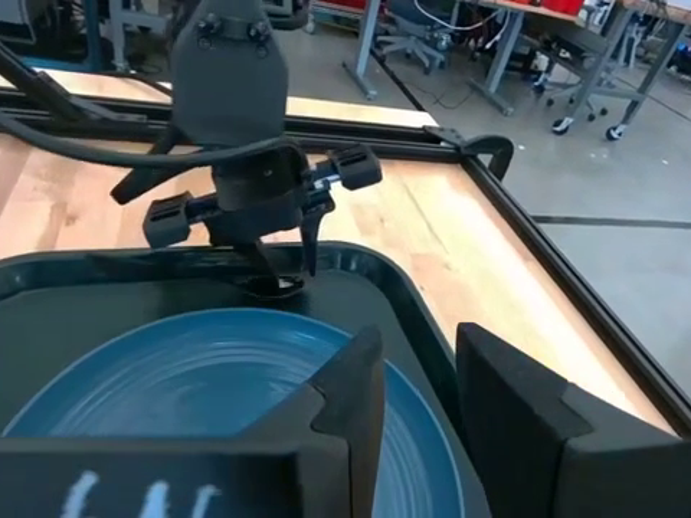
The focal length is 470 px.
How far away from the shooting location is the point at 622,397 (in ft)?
1.25

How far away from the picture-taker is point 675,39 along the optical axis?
124.62 inches

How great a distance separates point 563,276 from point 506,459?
1.527 feet

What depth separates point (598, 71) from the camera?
3.22m

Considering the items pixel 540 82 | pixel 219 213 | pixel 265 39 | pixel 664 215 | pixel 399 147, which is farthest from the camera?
pixel 540 82

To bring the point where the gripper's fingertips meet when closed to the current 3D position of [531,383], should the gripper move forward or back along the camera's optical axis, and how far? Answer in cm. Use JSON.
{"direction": "back", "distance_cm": 3.7}

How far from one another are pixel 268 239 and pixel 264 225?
0.13 metres

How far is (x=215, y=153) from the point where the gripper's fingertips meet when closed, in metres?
0.20

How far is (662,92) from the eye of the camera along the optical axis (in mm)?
4945

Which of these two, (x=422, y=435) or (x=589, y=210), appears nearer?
(x=422, y=435)

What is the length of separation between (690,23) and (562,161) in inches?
54.48

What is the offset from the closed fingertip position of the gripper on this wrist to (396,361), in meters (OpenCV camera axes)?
(0.023, 0.061, 0.254)

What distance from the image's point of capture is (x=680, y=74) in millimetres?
5327

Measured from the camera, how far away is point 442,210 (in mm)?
566

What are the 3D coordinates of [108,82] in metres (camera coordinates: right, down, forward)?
(-0.314, -0.234, 0.635)

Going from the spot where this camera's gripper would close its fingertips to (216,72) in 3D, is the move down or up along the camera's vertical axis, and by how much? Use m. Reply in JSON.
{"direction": "up", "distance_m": 0.117}

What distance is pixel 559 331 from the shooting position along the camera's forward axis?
0.43 m

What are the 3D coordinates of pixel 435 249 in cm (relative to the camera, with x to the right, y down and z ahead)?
(9.8, -1.0, 50.1)

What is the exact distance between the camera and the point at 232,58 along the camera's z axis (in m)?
0.25

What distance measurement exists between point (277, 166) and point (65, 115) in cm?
34.5

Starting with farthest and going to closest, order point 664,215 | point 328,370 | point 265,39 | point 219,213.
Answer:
point 664,215 → point 219,213 → point 265,39 → point 328,370

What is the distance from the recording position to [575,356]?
40.8 cm

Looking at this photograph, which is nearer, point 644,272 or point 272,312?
point 272,312

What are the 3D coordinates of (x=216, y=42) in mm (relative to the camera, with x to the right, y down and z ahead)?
(-65, -110, 239)

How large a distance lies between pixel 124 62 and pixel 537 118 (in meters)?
2.81

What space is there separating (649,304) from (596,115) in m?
2.40

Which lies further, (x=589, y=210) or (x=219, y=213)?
(x=589, y=210)
